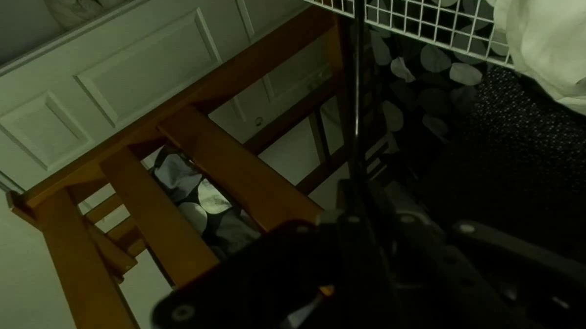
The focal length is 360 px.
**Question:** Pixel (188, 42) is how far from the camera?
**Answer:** 1.57 m

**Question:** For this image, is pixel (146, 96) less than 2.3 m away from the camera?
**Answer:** yes

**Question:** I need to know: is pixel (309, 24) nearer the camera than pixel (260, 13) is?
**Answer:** yes

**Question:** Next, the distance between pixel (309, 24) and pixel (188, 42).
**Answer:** 0.81 m

